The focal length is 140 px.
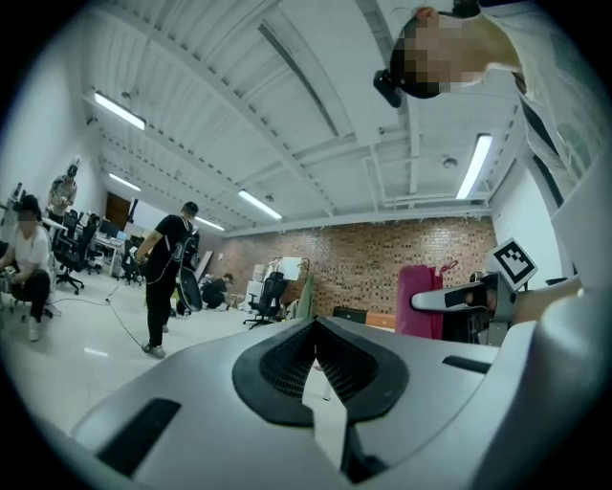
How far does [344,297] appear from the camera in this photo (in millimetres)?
2744

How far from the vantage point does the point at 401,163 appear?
188.5 cm

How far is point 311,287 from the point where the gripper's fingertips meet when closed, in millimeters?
2796

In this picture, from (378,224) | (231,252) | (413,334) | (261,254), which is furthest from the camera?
(231,252)

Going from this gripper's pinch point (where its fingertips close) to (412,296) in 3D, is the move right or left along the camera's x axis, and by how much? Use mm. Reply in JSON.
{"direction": "right", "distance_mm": 145}

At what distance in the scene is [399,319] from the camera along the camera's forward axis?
196 millimetres

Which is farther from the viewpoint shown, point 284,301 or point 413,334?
point 284,301

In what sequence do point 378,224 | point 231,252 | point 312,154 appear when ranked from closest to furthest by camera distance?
point 312,154, point 378,224, point 231,252

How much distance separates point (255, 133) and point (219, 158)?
4.161ft

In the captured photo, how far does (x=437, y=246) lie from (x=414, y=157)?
163.1 centimetres

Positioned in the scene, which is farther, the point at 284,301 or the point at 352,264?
the point at 284,301

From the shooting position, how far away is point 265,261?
4.205 m

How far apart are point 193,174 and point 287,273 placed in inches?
131.97

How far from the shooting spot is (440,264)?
2044 millimetres

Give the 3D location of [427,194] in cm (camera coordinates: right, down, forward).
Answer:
(202.2, -89.0, 204.7)

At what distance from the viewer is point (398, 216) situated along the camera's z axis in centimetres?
263.7

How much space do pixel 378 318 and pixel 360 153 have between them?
2.202 metres

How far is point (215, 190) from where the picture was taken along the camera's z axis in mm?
3441

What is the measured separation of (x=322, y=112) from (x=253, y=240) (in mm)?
4414

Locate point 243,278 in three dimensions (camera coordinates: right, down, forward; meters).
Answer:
(-2.262, 1.103, 4.479)

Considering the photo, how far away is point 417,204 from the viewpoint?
2477 mm

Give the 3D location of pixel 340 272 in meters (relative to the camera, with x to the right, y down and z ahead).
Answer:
(0.611, 0.554, 2.959)

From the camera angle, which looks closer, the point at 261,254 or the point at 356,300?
the point at 356,300

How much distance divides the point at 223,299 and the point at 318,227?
9.538 ft

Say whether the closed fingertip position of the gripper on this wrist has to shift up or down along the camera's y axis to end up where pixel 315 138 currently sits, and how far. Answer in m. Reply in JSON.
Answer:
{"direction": "up", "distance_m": 1.603}

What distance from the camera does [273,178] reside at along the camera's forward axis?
2.801 meters

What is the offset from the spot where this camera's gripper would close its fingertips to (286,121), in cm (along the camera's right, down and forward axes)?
(-34.8, -173.6, 147.2)
